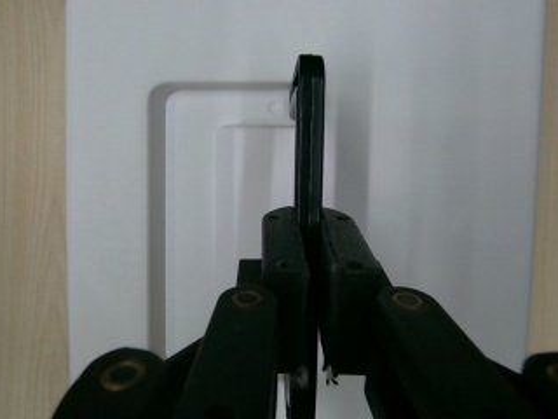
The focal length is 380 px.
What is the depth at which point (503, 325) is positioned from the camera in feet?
0.85

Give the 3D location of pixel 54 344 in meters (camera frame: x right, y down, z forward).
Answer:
(-0.181, 0.109, 0.298)

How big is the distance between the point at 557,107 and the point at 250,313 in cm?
32.6

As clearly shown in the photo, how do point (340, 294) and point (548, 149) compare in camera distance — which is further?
point (548, 149)

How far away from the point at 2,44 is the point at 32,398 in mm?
286

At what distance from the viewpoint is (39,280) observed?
29.7cm

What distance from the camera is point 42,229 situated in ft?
0.97

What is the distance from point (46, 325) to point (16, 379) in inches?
2.02

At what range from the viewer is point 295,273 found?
77mm

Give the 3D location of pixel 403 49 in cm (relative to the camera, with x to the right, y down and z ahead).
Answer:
(8.0, -10.2, 24.5)

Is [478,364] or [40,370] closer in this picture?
[478,364]

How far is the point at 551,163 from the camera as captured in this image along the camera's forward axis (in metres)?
0.29

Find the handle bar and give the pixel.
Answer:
(309, 131)

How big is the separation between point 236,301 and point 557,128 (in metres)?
0.32

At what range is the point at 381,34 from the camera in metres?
0.24

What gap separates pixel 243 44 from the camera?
9.83 inches

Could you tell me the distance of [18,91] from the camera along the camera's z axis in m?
0.29

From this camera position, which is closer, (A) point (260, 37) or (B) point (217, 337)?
(B) point (217, 337)
